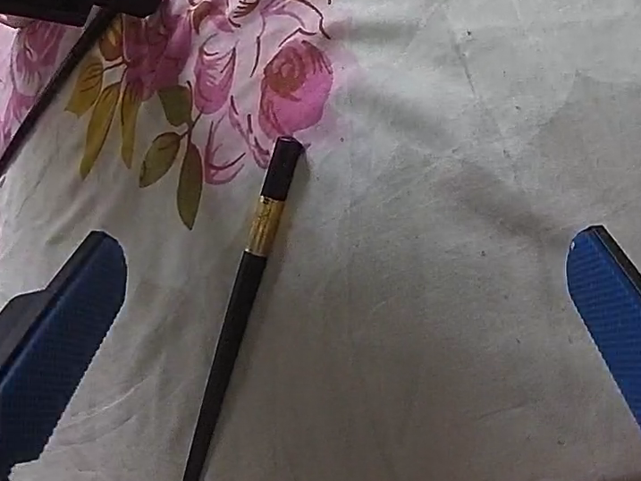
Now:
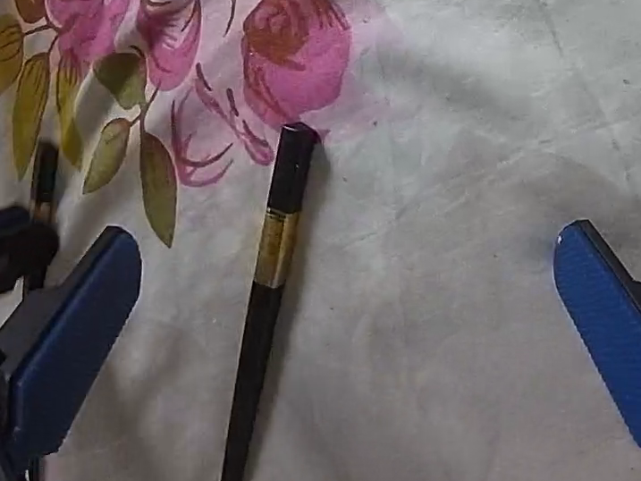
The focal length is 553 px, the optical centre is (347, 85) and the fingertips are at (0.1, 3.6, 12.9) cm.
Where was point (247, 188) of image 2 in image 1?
[251, 185]
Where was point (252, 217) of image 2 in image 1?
[251, 206]
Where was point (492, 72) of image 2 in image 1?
[423, 103]
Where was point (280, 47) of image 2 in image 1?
[286, 86]
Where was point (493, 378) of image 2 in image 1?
[411, 340]
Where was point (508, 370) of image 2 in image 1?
[423, 334]
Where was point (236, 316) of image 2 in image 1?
[228, 284]
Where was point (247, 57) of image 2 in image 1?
[263, 92]
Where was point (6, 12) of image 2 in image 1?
[92, 55]
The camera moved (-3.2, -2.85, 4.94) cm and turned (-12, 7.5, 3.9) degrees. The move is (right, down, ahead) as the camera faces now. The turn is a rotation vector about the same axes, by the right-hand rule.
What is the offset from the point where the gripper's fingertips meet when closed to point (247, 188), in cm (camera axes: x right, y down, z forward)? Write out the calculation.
Match in image 1: (251, 185)
Lens distortion: small
With the camera's turn undone = (251, 185) rotated by (12, -7.5, -3.9) degrees = (180, 78)
Shift in y = 78 - 188 = -110 px
Pixels from centre = 78 - 85 = -7 px
Depth = (focal length × move down - pixels from centre × move ahead) / shift = (553 × (-2.85) - (-7) × 4.94) / (-110) = (-1576.05 - (-34.58)) / (-110) = -1541.47 / (-110) = 14.0 cm
Right of the camera = (x - centre x) × depth / focal length = (247 - 347) × 14.0 / 553 = -2.5 cm
Down from the camera = (y - centre y) × depth / focal length = (188 - 85) × 14.0 / 553 = 2.6 cm
From the fingertips = (right, down, depth) - fingertips = (-2.5, 2.6, 14.0) - (0.1, 3.6, 12.9) = (-2.6, -1.0, 1.1) cm
Between the fingers? maybe
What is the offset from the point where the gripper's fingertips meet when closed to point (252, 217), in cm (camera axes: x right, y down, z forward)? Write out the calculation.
Match in image 1: (251, 206)
Lens distortion: small
With the camera's turn undone = (251, 206) rotated by (12, -7.5, -3.9) degrees = (182, 99)
Shift in y = 99 - 217 = -118 px
Pixels from centre = 99 - 85 = 14 px
Depth = (focal length × move down - pixels from centre × move ahead) / shift = (553 × (-2.85) - 14 × 4.94) / (-118) = (-1576.05 - 69.16) / (-118) = -1645.21 / (-118) = 13.9 cm
Right of the camera ≈ -2.5 cm
Down from the camera ≈ 3.5 cm
From the fingertips = (right, down, depth) - fingertips = (-2.5, 3.5, 13.9) - (0.1, 3.6, 12.9) = (-2.6, -0.1, 1.0) cm
Between the fingers? maybe
